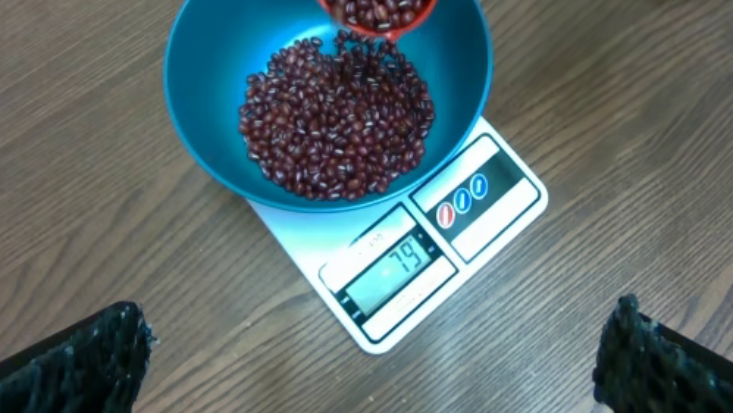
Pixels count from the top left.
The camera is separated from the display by 292 mm.
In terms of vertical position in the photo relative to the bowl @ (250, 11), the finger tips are further down.
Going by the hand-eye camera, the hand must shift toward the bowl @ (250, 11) up.
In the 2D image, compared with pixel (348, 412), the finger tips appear higher.
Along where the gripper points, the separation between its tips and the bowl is 231 mm.
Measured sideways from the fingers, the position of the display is 14 mm right.
